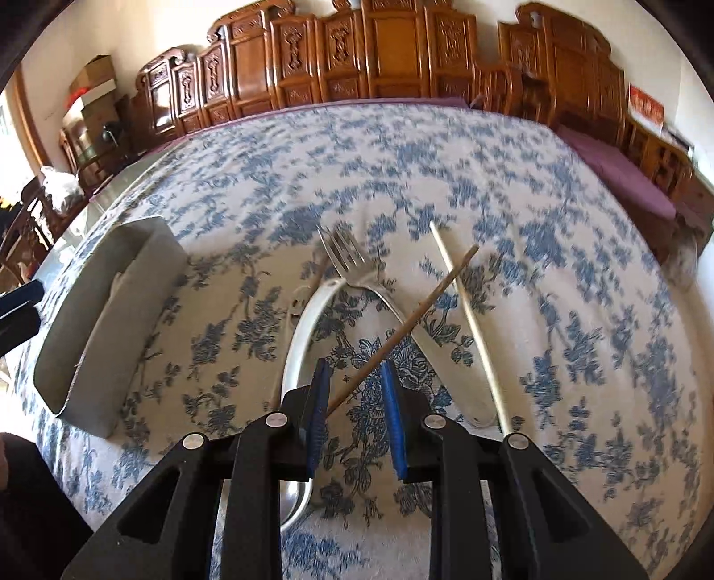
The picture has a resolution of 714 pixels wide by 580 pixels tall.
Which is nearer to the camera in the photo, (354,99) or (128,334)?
(128,334)

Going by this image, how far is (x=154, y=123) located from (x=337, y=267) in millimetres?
1969

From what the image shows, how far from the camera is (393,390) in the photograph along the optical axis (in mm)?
98

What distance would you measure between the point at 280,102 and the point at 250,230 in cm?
121.0

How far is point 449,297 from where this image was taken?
18.2 cm

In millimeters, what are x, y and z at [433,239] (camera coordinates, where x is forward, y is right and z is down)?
(219, 65, -51)

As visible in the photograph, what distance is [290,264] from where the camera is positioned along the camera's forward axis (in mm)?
218

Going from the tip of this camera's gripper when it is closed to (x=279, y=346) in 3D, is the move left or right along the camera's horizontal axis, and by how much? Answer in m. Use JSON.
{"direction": "left", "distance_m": 0.050}

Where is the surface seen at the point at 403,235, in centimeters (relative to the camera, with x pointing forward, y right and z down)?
(22.4, 4.0, -5.5)

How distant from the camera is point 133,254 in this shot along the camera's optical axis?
25.0cm

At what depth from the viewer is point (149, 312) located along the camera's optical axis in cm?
18.8

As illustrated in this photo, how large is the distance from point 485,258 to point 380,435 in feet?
0.505

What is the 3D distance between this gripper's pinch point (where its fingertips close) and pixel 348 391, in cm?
2.5

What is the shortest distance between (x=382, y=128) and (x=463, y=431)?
1.517 ft

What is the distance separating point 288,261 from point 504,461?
8.00 inches

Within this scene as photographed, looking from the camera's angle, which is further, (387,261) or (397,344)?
(387,261)

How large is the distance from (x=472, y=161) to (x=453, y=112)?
0.264 metres

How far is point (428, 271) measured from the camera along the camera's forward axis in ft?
0.653

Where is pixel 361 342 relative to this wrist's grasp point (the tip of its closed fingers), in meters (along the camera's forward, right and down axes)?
(0.041, 0.003, -0.011)

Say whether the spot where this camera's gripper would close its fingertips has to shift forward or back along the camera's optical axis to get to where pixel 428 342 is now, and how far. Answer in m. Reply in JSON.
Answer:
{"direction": "forward", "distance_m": 0.033}

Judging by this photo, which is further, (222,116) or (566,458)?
(222,116)

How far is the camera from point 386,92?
3.070 ft

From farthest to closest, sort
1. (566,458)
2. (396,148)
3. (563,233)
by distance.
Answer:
(396,148) > (563,233) > (566,458)

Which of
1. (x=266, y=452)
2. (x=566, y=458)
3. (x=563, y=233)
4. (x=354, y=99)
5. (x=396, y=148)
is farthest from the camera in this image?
(x=354, y=99)

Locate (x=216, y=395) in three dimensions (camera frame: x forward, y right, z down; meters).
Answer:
(0.156, -0.091, 0.062)

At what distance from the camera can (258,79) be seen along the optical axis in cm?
95.9

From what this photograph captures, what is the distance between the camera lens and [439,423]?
0.078m
